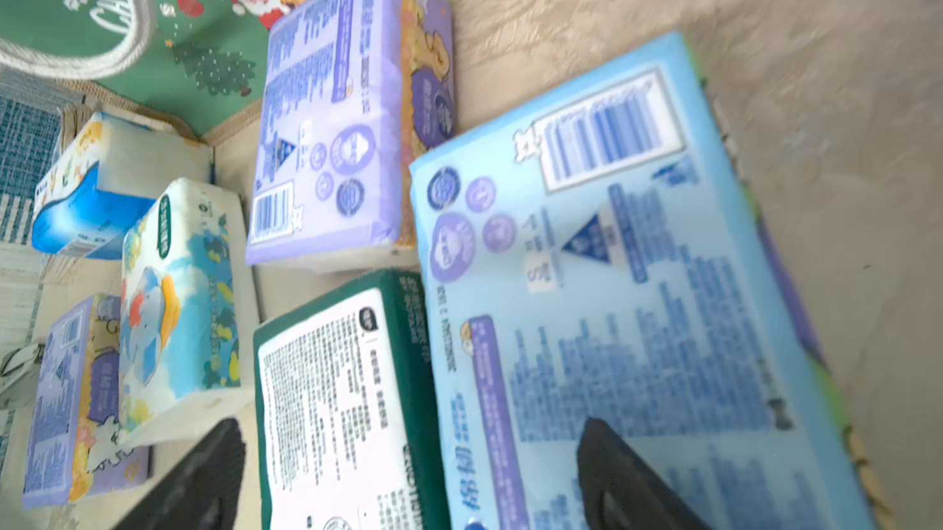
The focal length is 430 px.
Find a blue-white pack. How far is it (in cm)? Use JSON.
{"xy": [615, 305], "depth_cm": 11.3}
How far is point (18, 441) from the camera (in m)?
0.566
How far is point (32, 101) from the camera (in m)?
0.706
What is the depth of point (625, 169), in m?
0.119
